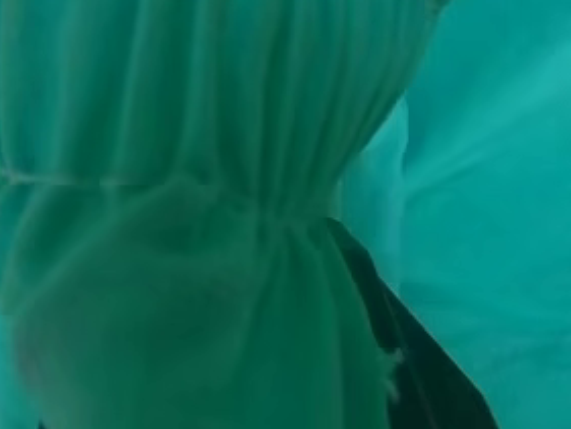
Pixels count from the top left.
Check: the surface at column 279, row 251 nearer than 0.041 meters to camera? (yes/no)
no
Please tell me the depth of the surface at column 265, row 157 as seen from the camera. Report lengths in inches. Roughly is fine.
3 inches
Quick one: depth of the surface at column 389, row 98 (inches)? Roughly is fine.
3 inches
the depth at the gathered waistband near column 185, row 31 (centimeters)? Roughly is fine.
6 centimeters
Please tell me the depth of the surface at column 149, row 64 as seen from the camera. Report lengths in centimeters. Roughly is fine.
6 centimeters
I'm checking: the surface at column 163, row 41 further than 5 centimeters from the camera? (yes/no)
yes
